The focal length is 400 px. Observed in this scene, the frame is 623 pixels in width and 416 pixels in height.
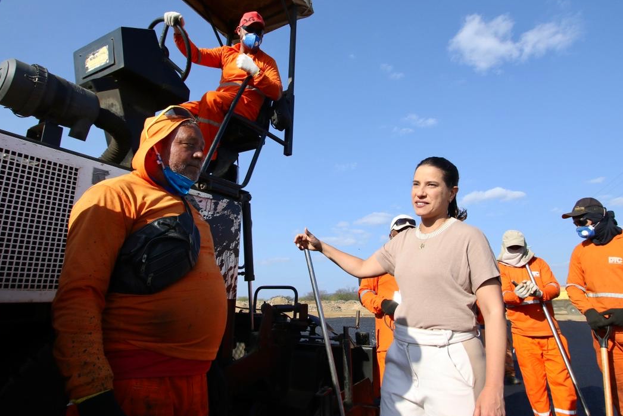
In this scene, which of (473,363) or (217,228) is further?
(217,228)

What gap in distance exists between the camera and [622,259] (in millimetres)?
3865

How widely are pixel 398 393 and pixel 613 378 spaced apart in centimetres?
302

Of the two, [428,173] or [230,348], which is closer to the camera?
[428,173]

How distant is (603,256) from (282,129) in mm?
3451

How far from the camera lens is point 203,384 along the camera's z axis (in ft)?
6.29

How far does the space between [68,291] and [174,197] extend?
63 centimetres

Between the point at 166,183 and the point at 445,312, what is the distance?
1.52m

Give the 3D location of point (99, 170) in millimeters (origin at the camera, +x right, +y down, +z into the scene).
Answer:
(-1105, -197, 2135)

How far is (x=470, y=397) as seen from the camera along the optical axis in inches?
74.0

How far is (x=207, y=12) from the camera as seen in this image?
4363 millimetres

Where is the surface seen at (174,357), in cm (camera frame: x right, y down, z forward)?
(-57, 63, 174)

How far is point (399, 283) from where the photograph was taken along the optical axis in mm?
2270

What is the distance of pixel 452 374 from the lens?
1.93 metres

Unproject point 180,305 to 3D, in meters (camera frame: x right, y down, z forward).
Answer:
(-0.56, 0.42, 1.77)

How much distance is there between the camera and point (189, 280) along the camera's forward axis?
184cm

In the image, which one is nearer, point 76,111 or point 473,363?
point 473,363

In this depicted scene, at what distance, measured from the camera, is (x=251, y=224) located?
3.30 metres

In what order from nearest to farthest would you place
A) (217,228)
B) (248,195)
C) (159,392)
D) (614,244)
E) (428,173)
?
1. (159,392)
2. (428,173)
3. (217,228)
4. (248,195)
5. (614,244)

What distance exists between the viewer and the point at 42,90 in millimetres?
2343

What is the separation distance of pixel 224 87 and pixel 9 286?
2.28 metres

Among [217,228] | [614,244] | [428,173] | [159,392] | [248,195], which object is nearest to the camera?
[159,392]

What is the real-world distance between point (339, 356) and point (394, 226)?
1.56 meters
